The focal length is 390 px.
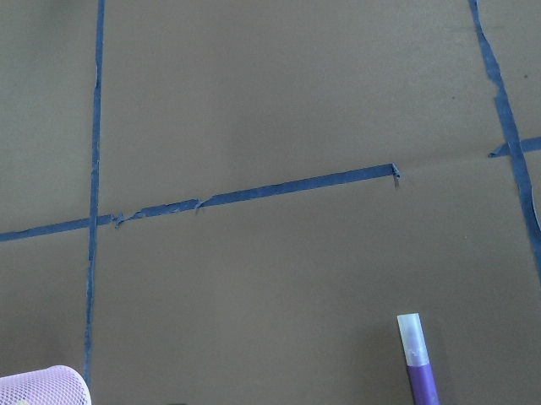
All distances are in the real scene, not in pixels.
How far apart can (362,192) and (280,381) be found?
0.557 feet

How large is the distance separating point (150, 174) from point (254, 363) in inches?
8.38

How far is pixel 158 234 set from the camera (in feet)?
1.266

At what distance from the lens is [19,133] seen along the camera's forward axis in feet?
1.579

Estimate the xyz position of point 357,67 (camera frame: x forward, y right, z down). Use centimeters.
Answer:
(36.0, 7.9, -12.3)

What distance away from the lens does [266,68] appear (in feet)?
1.281

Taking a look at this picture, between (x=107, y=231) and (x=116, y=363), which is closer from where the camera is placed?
(x=116, y=363)

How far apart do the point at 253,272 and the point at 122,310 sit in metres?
0.139

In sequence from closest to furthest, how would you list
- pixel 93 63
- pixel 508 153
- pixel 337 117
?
pixel 508 153 → pixel 337 117 → pixel 93 63

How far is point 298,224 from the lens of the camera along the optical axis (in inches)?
13.51

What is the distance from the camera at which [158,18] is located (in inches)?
17.84

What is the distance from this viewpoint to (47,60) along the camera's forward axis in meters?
0.496

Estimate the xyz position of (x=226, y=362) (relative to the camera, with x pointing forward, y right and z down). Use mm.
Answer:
(334, -38, 138)

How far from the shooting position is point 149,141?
1.363 feet

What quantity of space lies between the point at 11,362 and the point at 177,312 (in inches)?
7.93

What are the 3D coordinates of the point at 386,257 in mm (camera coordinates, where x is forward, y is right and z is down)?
(314, 92, 45)

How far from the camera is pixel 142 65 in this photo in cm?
44.4

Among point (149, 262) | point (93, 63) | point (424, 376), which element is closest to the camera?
point (424, 376)

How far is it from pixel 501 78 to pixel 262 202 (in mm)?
225

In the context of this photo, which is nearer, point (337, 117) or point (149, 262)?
point (337, 117)

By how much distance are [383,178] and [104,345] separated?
0.996ft

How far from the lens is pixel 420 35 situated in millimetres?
348
